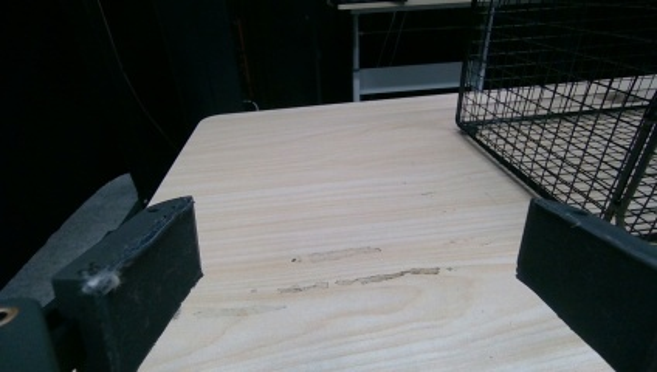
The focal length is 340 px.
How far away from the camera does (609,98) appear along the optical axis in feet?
1.448

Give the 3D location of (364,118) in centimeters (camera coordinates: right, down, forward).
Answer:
(4.6, -8.6, 42.8)

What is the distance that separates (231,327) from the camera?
17.5 cm

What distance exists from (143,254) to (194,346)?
127 mm

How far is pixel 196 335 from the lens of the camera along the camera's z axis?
172mm

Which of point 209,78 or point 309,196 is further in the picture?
point 209,78

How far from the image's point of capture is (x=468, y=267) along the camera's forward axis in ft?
0.657

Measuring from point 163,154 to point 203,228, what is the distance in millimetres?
1327

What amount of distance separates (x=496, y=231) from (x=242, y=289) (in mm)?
169

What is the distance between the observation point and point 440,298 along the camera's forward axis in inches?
7.15

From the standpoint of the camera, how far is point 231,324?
0.177 metres

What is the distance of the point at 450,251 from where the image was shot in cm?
21.3

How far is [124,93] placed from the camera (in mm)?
1223

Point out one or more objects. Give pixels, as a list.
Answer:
- basket (572,117)

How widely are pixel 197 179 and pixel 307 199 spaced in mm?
119

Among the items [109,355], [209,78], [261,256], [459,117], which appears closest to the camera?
[109,355]

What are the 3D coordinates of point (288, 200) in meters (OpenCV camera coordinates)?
(-0.033, 0.012, 0.278)

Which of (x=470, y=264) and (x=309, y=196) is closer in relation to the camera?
(x=470, y=264)
